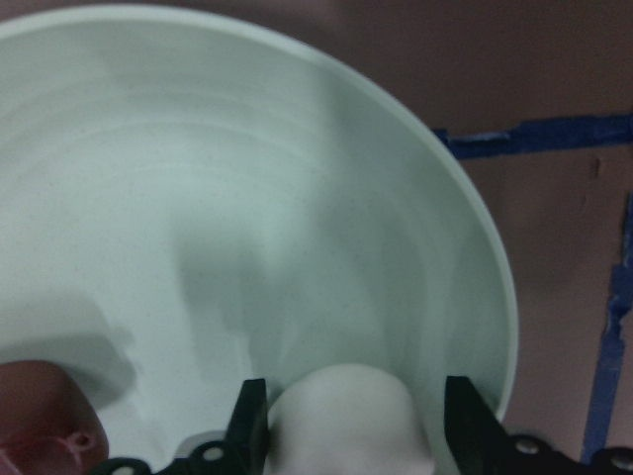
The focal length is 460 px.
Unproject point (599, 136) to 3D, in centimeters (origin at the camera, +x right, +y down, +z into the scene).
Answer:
(8.6, -3.1, 14.0)

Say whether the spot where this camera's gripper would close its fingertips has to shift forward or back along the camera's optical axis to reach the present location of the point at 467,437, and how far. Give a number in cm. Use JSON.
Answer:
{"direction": "back", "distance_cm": 3.1}

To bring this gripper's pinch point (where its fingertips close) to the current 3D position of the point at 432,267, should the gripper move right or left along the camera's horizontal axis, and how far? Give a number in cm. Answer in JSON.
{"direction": "right", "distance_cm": 2.2}

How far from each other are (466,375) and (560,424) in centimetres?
6.7

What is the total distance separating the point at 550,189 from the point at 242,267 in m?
0.100

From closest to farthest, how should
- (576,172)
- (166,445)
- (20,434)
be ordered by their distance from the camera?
(20,434), (576,172), (166,445)

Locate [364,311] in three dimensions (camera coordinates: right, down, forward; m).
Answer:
(0.015, 0.024, 0.152)

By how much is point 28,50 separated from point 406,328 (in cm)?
12.8

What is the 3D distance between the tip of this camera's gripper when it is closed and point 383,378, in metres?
0.022

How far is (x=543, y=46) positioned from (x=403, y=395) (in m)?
0.109

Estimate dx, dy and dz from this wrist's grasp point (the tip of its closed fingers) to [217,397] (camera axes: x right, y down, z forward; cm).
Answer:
(-4.8, -0.2, 0.2)

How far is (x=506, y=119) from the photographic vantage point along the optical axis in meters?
0.136

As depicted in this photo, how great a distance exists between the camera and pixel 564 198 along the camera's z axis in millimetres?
146

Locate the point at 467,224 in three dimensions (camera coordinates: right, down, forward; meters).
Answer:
(0.040, -0.004, 0.122)

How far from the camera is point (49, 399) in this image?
0.430 ft

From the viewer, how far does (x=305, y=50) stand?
0.101 metres

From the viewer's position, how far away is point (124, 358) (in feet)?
0.506

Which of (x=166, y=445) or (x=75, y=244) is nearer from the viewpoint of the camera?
(x=75, y=244)

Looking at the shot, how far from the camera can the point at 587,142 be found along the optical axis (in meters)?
0.140

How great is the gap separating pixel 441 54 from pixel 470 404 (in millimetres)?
100

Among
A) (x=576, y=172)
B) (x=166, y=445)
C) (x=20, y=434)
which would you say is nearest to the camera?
(x=20, y=434)

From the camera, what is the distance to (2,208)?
5.18 inches

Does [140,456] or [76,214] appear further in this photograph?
[140,456]

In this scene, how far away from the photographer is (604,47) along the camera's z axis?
130mm

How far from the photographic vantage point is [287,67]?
4.23 inches

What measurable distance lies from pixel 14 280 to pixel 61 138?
0.163 feet
